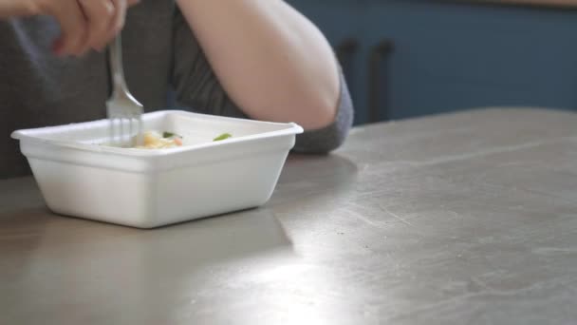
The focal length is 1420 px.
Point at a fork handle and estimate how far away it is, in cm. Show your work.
Location: (117, 67)
Opposite edges: (115, 37), (119, 96)
Size in pixels = sqrt((119 - 115)^2 + (96 - 37)^2) = 59 px
True size ≈ 4.2 cm
Distance from the camera = focal length * true size / size in pixels = 1420 * 4.2 / 59 = 101.1 cm
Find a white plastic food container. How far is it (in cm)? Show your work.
Location: (158, 170)
Opposite edges: (35, 176), (286, 159)
Size in pixels = sqrt((286 - 35)^2 + (176 - 159)^2) = 252 px
True size ≈ 16.8 cm
Distance from the camera = focal length * true size / size in pixels = 1420 * 16.8 / 252 = 94.7 cm
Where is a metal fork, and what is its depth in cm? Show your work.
Location: (121, 103)
Opposite edges: (116, 36), (127, 145)
Size in pixels = sqrt((127 - 116)^2 + (145 - 36)^2) = 110 px
True size ≈ 7.9 cm
Distance from the camera = focal length * true size / size in pixels = 1420 * 7.9 / 110 = 102.0 cm
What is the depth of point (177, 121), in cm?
107.1
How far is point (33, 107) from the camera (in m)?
1.190
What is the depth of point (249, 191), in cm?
96.8
